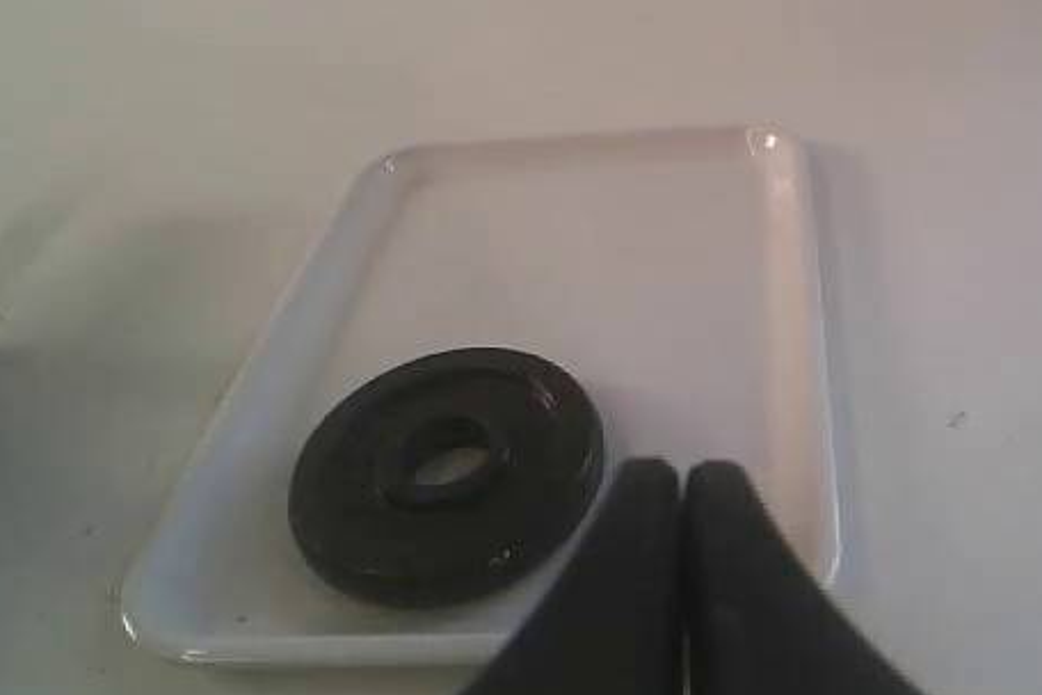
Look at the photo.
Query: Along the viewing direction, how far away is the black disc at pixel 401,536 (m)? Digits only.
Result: 0.313
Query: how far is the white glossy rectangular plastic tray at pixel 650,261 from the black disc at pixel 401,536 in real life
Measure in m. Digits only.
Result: 0.142
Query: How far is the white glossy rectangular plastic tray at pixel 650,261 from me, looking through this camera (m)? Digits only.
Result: 0.414
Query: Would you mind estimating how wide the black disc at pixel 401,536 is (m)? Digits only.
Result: 0.090
